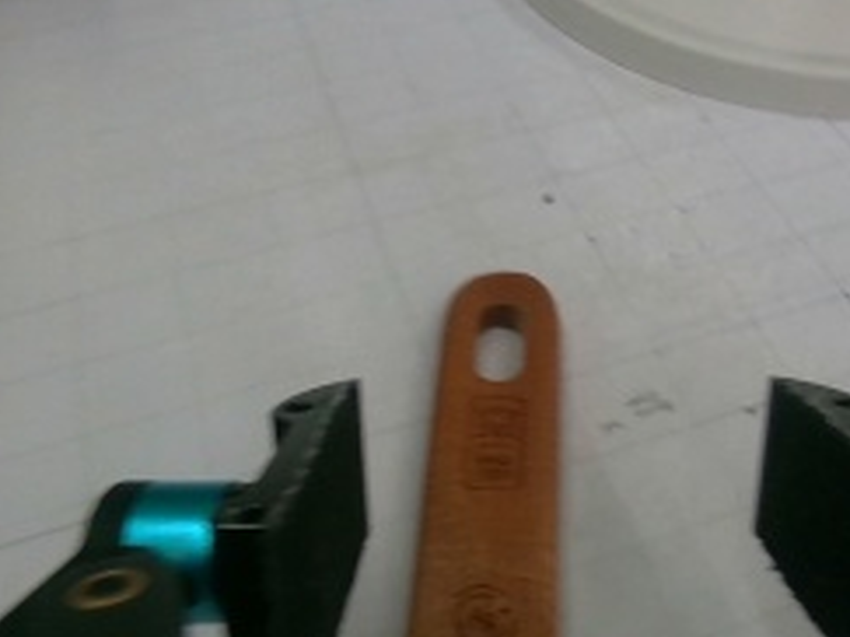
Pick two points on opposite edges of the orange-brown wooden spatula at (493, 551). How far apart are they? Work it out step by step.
Real size ~ 2.4 cm
Edge pixels: (417, 550), (557, 553)
Apparent size = sqrt((557 - 417)**2 + (553 - 550)**2) = 140 px
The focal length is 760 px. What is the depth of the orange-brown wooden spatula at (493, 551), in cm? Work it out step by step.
Distance from the camera = focal length * real size / apparent size = 760 * 2.4 / 140 = 13.0 cm
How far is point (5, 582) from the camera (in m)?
0.14
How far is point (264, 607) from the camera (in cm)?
6.6
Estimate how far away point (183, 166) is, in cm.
19.9
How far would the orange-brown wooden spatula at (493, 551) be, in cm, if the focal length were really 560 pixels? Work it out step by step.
Distance from the camera = focal length * real size / apparent size = 560 * 2.4 / 140 = 9.6 cm
